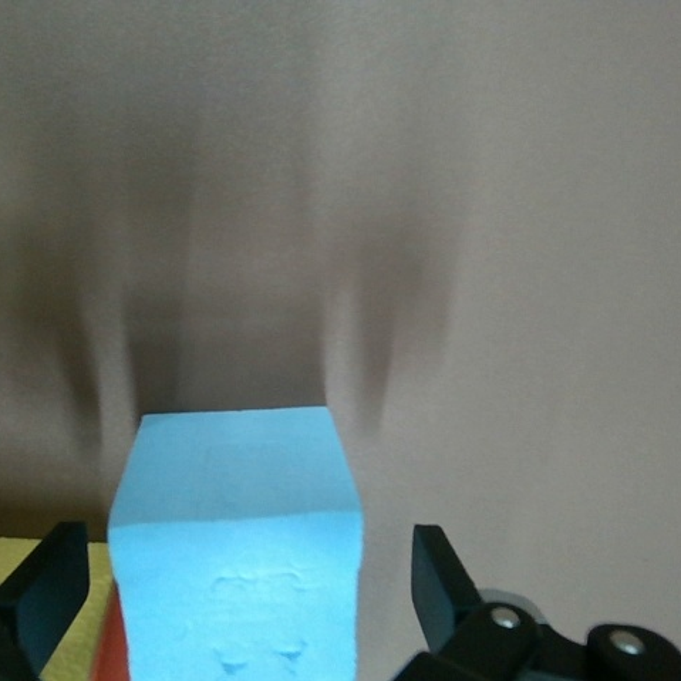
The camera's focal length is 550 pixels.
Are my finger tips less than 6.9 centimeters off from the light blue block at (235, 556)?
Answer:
yes
